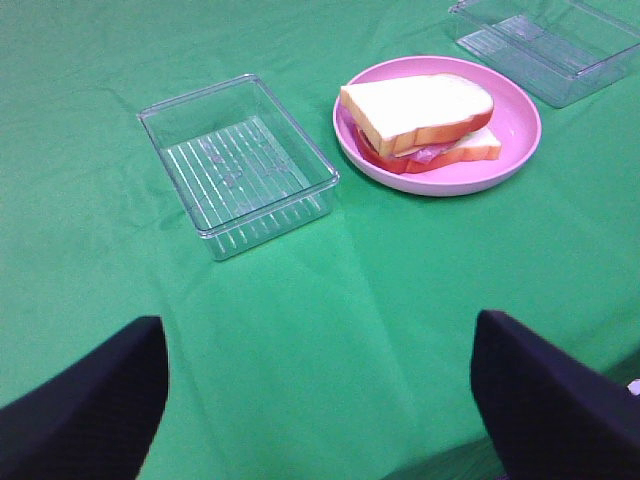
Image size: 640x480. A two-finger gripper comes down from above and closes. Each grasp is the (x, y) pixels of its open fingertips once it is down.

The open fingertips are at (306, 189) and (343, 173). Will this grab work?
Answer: No

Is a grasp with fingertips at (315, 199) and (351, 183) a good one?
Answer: No

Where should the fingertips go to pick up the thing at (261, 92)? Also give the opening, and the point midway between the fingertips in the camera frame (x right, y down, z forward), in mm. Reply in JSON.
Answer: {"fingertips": [[272, 153], [316, 135]], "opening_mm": 51, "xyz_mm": [-24, -76, 504]}

